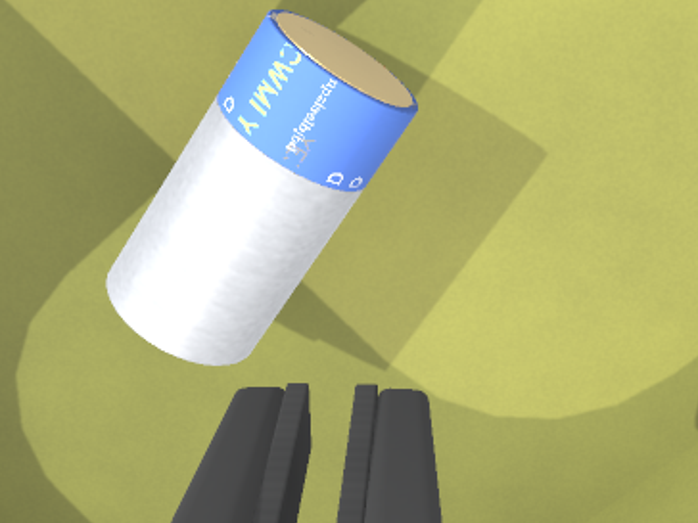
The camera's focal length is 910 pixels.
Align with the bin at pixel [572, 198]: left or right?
right

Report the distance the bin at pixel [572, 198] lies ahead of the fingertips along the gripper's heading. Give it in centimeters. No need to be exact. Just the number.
6

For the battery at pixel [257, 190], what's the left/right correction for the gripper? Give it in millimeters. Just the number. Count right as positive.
-14

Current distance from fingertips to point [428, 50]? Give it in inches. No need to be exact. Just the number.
3

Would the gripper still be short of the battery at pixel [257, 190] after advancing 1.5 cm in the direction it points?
Yes.

